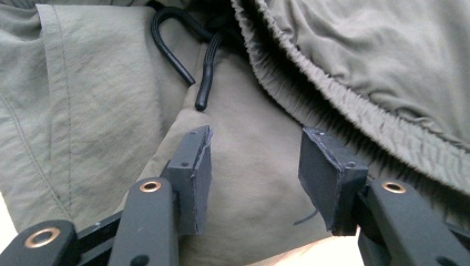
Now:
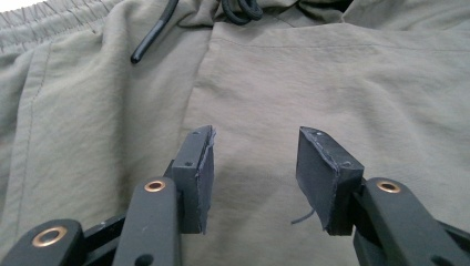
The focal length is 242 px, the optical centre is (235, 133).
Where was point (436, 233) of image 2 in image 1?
on the gripper
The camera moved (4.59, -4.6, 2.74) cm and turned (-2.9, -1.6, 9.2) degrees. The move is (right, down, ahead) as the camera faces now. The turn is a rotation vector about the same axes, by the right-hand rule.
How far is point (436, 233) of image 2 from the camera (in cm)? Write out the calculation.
Same point in image 1: it moves with the camera, so can't triangulate
Depth: about 5.3 cm
